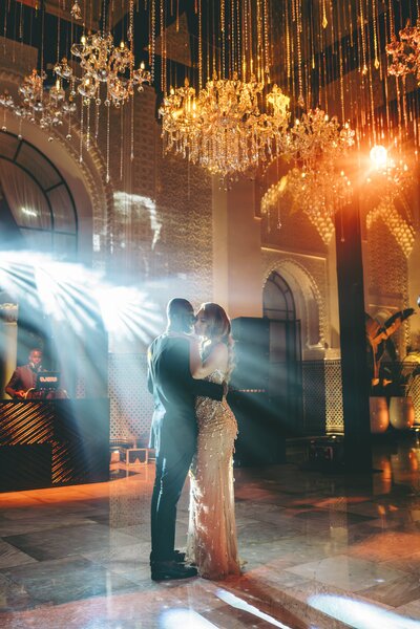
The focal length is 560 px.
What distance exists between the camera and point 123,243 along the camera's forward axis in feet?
29.8

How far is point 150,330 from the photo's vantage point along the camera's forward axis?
9.32 meters

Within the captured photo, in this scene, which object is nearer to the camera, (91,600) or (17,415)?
(91,600)

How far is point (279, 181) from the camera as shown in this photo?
1180 centimetres

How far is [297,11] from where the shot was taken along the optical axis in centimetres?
896

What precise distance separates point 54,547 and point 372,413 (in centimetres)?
841

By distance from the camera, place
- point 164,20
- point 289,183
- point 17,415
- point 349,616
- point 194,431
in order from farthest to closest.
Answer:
point 289,183 > point 164,20 > point 17,415 > point 194,431 > point 349,616

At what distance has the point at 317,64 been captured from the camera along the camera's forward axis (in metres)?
8.82

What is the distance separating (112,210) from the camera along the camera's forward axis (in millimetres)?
9125

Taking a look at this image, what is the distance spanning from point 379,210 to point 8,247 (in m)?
8.91

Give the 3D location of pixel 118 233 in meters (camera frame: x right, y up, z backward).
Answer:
(-1.50, 1.33, -9.10)

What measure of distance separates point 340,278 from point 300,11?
4701mm

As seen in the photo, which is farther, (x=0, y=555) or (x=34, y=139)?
(x=34, y=139)

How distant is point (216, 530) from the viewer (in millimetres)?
3062

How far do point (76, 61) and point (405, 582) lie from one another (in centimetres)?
865

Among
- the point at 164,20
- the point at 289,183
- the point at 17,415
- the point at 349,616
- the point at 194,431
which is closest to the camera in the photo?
the point at 349,616

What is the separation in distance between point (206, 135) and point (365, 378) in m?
3.94

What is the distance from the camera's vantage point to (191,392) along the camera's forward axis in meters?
3.09

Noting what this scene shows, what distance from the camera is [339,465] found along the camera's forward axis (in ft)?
24.0

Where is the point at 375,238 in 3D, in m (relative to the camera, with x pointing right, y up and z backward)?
(3.99, 1.84, -13.44)

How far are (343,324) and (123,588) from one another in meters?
5.31

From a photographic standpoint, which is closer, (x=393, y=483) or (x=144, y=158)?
(x=393, y=483)

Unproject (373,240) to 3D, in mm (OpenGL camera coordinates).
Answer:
(3930, 1782, -13391)
